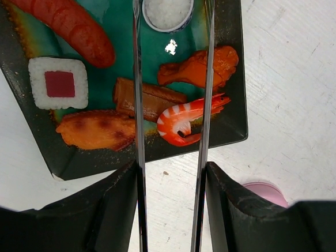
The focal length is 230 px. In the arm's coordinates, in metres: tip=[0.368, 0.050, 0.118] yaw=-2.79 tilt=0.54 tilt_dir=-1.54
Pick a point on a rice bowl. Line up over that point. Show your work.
Rice bowl: pixel (168, 13)
Going straight down, the gripper lands at: (161, 130)
Gap right in the image ≈ 0.011 m
Gap up in the image ≈ 0.102 m
Image right, in the arm's axes = (cos(yaw), sin(yaw)) = (cos(-2.79), sin(-2.79)) = (-0.939, -0.344)
Image up, in the arm's axes = (-sin(yaw), cos(yaw)) = (0.344, -0.939)
Move = gap right × image right + gap up × image up = 0.011 × (-0.939, -0.344) + 0.102 × (0.344, -0.939) = (0.025, -0.100) m
New position = tip + move = (0.368, 0.050) + (0.025, -0.100) = (0.393, -0.050) m
Distance to move = √(0.025² + (-0.100)²) = 0.103 m
Already lined up (within 0.02 m)? 0.103 ≥ 0.02, so no
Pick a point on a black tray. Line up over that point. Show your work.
Black tray: pixel (235, 86)
Going straight down, the gripper lands at: (161, 130)
Gap right in the image ≈ 0.073 m
Gap up in the image ≈ 0.038 m
Image right, in the arm's axes = (cos(yaw), sin(yaw)) = (cos(-2.79), sin(-2.79)) = (-0.939, -0.344)
Image up, in the arm's axes = (-sin(yaw), cos(yaw)) = (0.344, -0.939)
Move = gap right × image right + gap up × image up = 0.073 × (-0.939, -0.344) + 0.038 × (0.344, -0.939) = (-0.055, -0.061) m
New position = tip + move = (0.368, 0.050) + (-0.055, -0.061) = (0.313, -0.011) m
Distance to move = √((-0.055)² + (-0.061)²) = 0.082 m
Already lined up (within 0.02 m)? 0.082 ≥ 0.02, so no
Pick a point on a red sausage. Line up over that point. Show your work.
Red sausage: pixel (69, 26)
Going straight down, the gripper lands at: (161, 130)
Gap right in the image ≈ -0.067 m
Gap up in the image ≈ 0.088 m
Image right, in the arm's axes = (cos(yaw), sin(yaw)) = (cos(-2.79), sin(-2.79)) = (-0.939, -0.344)
Image up, in the arm's axes = (-sin(yaw), cos(yaw)) = (0.344, -0.939)
Move = gap right × image right + gap up × image up = -0.067 × (-0.939, -0.344) + 0.088 × (0.344, -0.939) = (0.093, -0.060) m
New position = tip + move = (0.368, 0.050) + (0.093, -0.060) = (0.461, -0.010) m
Distance to move = √(0.093² + (-0.060)²) = 0.111 m
Already lined up (within 0.02 m)? 0.111 ≥ 0.02, so no
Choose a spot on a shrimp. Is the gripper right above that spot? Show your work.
Shrimp: pixel (187, 120)
Going straight down, the gripper lands at: (161, 130)
Gap right in the image ≈ 0.026 m
Gap up in the image ≈ 0.009 m
Image right, in the arm's axes = (cos(yaw), sin(yaw)) = (cos(-2.79), sin(-2.79)) = (-0.939, -0.344)
Image up, in the arm's axes = (-sin(yaw), cos(yaw)) = (0.344, -0.939)
Move = gap right × image right + gap up × image up = 0.026 × (-0.939, -0.344) + 0.009 × (0.344, -0.939) = (-0.021, -0.017) m
New position = tip + move = (0.368, 0.050) + (-0.021, -0.017) = (0.347, 0.033) m
Distance to move = √((-0.021)² + (-0.017)²) = 0.027 m
Lined up (within 0.02 m)? 0.027 ≥ 0.02, so no
